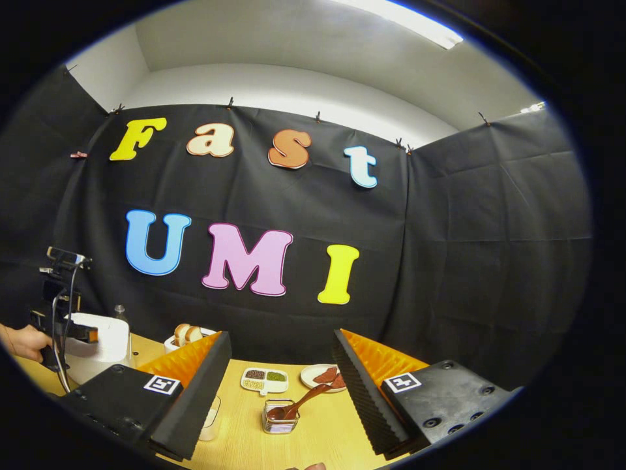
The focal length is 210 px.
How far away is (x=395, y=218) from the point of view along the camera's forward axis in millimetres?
1075

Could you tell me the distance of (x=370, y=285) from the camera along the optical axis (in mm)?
976

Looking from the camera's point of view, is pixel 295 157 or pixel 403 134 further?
pixel 403 134

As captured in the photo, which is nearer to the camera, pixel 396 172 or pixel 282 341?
pixel 282 341

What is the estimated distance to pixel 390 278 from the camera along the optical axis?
1.015 metres

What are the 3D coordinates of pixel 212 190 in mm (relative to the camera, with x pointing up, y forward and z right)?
(229, 829, -437)

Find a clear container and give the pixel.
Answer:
(209, 418)

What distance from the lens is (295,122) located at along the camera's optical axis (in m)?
0.983

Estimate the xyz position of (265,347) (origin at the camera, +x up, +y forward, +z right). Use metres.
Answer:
(-0.578, 0.799, -0.198)

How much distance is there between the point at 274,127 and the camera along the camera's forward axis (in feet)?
3.066

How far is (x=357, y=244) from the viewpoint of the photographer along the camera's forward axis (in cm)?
98.1

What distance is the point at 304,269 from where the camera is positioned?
89.3 centimetres

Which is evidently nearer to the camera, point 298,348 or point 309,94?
point 298,348

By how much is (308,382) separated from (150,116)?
168.3 centimetres

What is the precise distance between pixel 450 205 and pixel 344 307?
0.759 m

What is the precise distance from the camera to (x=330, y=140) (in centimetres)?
102.4

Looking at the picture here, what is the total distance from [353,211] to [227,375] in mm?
961

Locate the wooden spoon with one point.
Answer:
(302, 402)

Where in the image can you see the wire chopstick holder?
(280, 418)

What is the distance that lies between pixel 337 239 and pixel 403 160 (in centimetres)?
75.3
